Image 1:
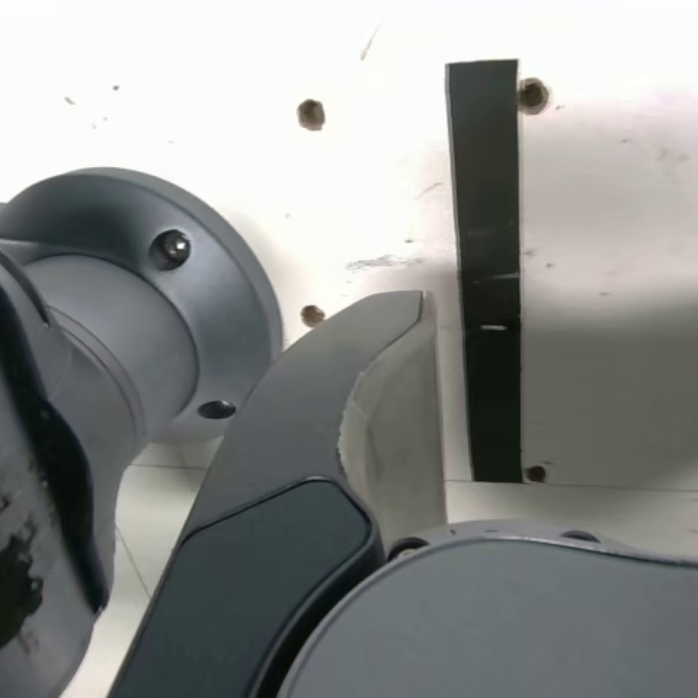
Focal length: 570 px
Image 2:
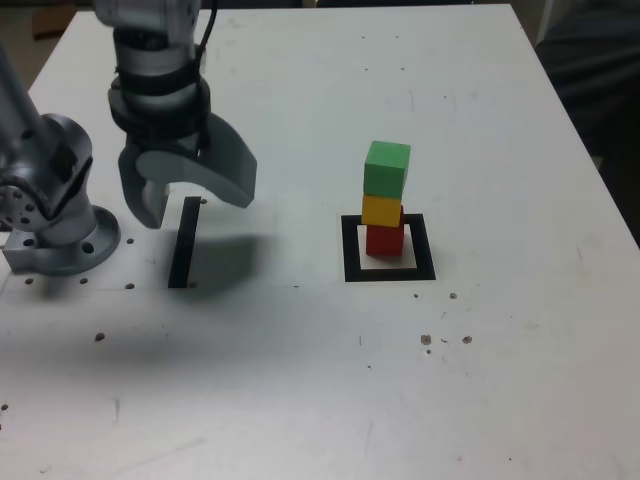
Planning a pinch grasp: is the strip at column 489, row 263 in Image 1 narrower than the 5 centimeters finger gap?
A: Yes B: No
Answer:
A: Yes
